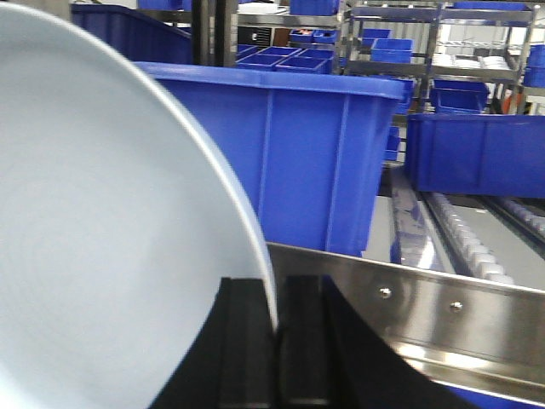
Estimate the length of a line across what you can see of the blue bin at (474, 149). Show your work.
Physical span ≈ 17.0 cm
Edges: (474, 194), (475, 115)
Span in the image = √((475 - 474)² + (194 - 115)²) = 79 px
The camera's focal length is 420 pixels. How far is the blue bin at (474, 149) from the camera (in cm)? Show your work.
Distance from the camera = focal length × physical span / span in the image = 420 × 17.0 / 79 = 90.4 cm
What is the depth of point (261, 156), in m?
0.376
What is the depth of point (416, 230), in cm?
48.6
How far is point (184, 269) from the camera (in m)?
0.135
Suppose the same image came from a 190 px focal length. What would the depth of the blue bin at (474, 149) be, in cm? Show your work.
Distance from the camera = focal length × physical span / span in the image = 190 × 17.0 / 79 = 40.9 cm
